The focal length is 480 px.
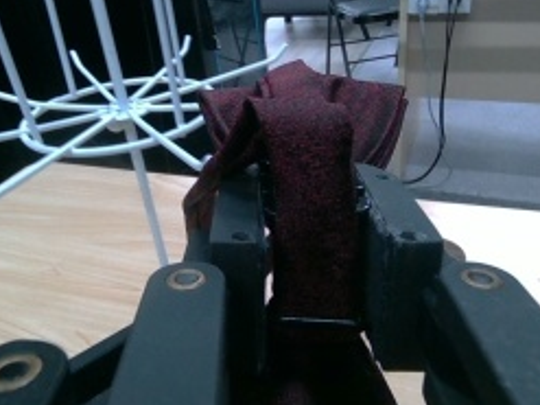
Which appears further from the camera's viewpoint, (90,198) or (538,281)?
(90,198)

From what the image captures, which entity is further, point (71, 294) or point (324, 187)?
point (71, 294)

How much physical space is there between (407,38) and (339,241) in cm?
143.8

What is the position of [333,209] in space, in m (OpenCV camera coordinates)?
(0.012, 0.001, 0.087)

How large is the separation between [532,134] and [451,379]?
6.800 ft

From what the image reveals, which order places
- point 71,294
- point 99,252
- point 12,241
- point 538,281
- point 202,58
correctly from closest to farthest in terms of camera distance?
point 538,281 < point 71,294 < point 99,252 < point 12,241 < point 202,58

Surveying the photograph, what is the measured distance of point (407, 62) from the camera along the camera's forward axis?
4.661ft

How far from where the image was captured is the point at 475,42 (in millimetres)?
1325

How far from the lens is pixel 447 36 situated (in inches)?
52.58

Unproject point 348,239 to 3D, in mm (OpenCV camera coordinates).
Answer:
(14, 7, 87)

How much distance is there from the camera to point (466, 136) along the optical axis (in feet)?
6.246

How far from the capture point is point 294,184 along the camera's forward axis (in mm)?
87

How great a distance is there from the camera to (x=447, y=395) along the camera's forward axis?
6.7cm

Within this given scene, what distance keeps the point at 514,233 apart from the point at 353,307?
402 mm

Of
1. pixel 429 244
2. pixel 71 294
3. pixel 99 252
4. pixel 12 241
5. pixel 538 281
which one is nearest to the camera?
pixel 429 244

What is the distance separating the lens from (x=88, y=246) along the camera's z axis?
0.504 metres

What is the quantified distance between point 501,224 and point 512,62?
42.58 inches

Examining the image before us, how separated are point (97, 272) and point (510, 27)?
1.282 m

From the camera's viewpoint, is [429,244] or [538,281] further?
[538,281]

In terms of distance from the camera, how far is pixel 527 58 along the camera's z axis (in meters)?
1.306

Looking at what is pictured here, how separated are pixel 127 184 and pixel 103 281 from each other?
17.7cm

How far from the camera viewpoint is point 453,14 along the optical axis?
1.297 m

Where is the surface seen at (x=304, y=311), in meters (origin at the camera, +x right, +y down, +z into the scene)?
(0.006, 0.020, 0.087)
